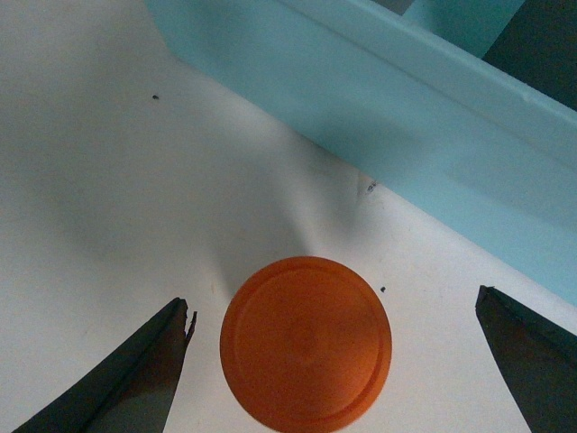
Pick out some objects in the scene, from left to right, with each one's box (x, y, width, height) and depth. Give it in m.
- light blue plastic bin: [146, 0, 431, 305], 0.124 m
- orange bottle cap: [220, 257, 171, 176], 0.098 m

